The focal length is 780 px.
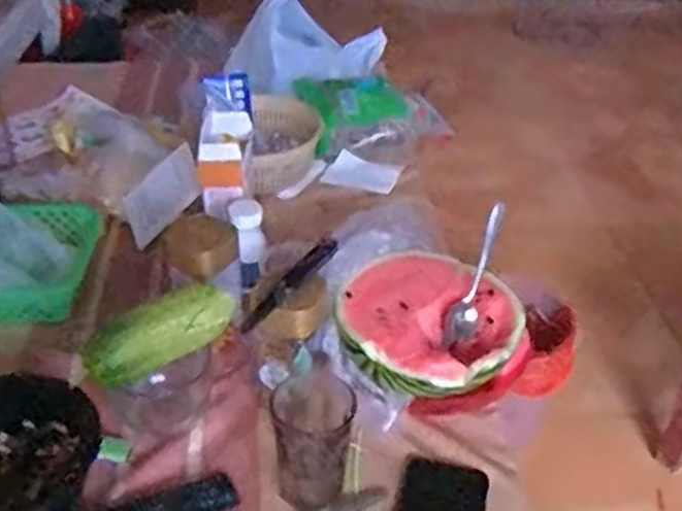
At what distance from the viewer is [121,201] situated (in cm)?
104.4

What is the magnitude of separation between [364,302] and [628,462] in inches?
28.44

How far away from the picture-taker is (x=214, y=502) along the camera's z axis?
0.677m

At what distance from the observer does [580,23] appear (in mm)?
2730

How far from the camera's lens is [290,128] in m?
1.210

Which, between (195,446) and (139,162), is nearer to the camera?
(195,446)

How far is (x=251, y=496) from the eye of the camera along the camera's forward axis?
0.692 metres

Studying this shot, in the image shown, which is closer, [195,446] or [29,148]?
[195,446]

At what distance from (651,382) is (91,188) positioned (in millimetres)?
949

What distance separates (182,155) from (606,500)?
2.679ft

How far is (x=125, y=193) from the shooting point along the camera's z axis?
1047mm

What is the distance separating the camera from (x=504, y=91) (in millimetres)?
2416

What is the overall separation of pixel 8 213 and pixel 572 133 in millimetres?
1604

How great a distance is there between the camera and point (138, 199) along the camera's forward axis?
103.6cm

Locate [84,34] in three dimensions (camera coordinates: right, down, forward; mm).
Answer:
(-669, -576, 2017)

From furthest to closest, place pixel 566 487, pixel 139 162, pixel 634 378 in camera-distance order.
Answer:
pixel 634 378
pixel 566 487
pixel 139 162

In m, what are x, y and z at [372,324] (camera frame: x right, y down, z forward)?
(0.030, 0.065, 0.738)

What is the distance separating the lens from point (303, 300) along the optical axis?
70.2 centimetres

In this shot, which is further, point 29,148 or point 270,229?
point 29,148

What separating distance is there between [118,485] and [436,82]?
75.82 inches

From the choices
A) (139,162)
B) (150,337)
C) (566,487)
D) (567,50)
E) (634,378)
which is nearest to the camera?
(150,337)

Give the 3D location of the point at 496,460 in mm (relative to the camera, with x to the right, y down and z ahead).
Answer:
(148, 195, 738)
